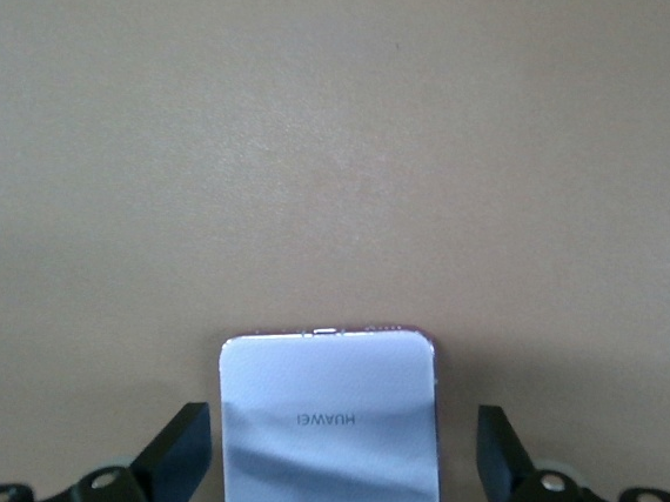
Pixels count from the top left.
The off-center distance of the phone seen at <329, 408> from the gripper centerline is 0.006 meters to the left.
In the wrist view, the vertical jog that puts the tool tip in line with the phone seen at <329, 408> is 0.008 meters up.
